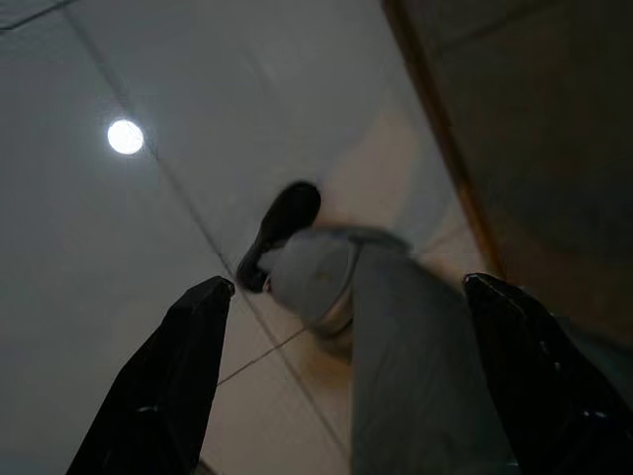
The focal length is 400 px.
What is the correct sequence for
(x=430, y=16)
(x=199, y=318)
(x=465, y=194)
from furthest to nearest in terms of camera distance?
1. (x=465, y=194)
2. (x=430, y=16)
3. (x=199, y=318)

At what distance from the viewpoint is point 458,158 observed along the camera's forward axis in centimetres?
67.0

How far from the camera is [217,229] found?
0.610 m

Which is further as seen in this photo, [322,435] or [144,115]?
[322,435]

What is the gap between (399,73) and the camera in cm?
61.9

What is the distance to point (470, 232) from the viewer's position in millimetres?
708

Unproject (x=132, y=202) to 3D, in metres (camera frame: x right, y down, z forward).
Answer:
(-0.269, -0.049, 0.578)

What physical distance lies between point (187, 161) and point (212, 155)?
0.118 feet

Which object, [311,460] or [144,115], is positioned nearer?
[144,115]

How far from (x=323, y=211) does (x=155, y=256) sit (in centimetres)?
26.3

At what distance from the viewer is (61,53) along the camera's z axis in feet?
1.699

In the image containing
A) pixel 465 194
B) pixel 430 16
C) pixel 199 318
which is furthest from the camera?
pixel 465 194

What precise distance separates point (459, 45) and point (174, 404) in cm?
56.6

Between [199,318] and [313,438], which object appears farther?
[313,438]

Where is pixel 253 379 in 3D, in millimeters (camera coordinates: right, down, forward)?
(-111, 241, 680)

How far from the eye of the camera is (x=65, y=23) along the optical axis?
1.674 ft

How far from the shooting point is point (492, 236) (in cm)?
72.0

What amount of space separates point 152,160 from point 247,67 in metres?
0.188

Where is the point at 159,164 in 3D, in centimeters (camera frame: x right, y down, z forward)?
(-22.8, -10.2, 57.5)

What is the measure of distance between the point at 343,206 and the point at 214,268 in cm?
22.4

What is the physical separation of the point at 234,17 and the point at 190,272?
1.215 ft

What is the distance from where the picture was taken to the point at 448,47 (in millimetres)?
542

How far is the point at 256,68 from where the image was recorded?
1.883ft
